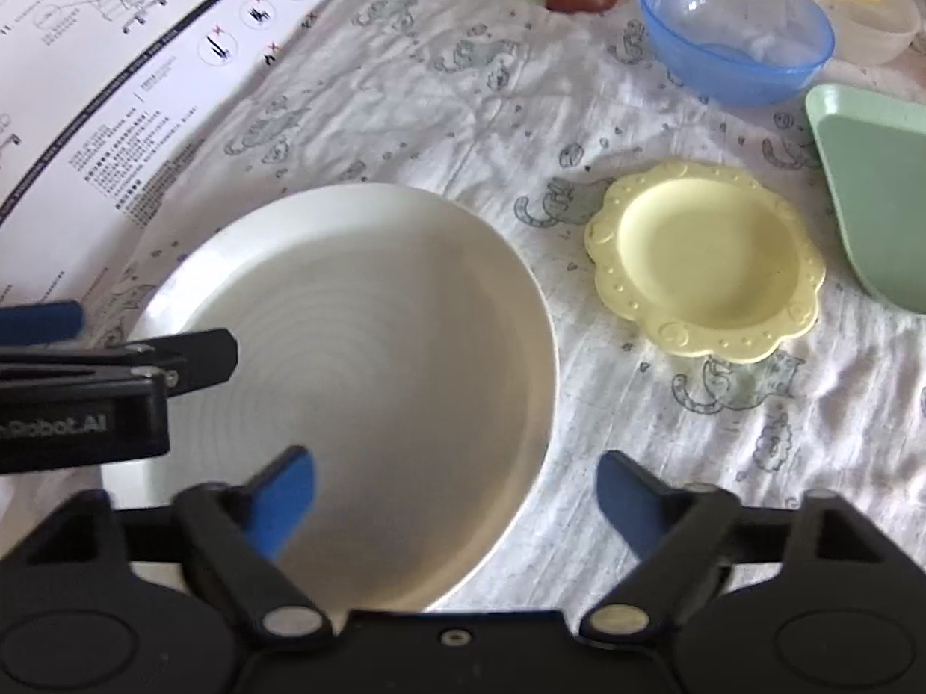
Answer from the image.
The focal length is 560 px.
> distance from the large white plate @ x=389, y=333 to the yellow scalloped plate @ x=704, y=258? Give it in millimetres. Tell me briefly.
128 mm
